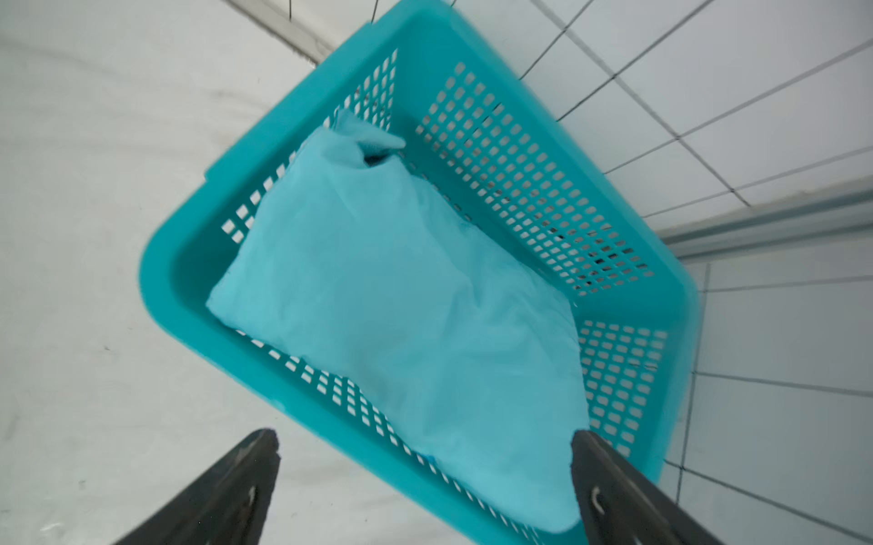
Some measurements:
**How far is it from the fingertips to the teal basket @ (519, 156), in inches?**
9 inches.

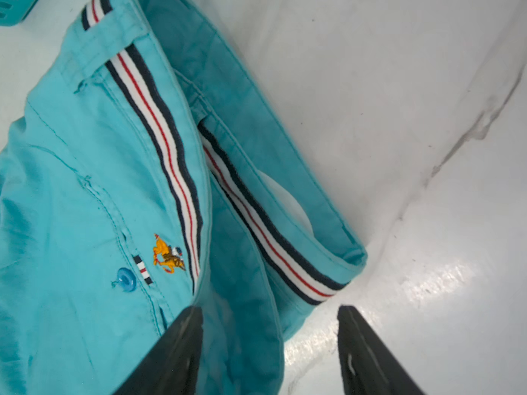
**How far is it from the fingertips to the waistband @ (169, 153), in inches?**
3 inches.

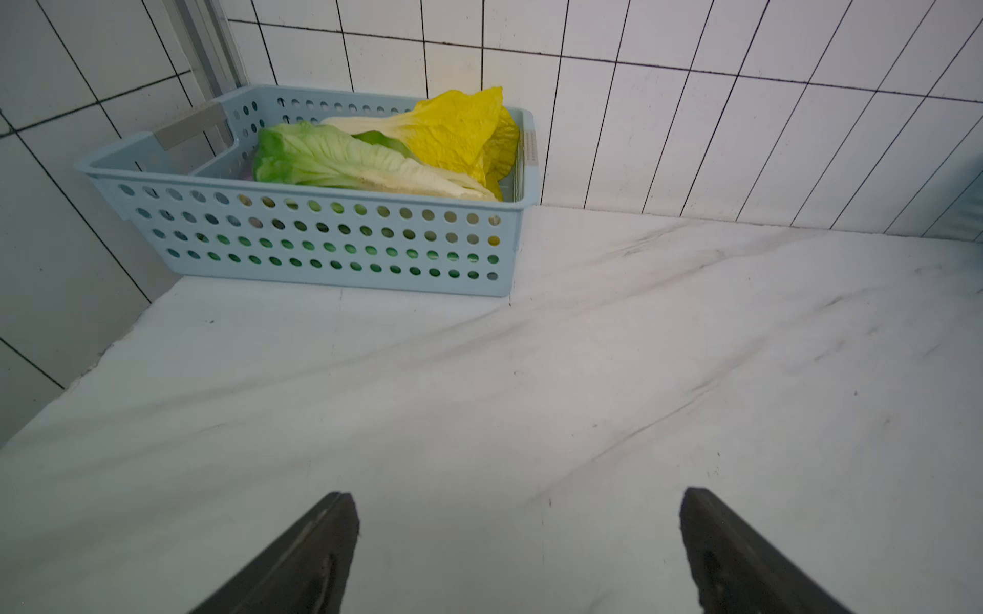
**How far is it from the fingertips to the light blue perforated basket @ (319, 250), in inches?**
9 inches.

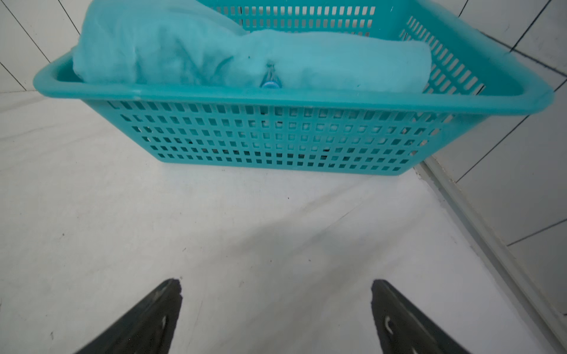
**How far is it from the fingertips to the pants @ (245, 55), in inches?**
6 inches.

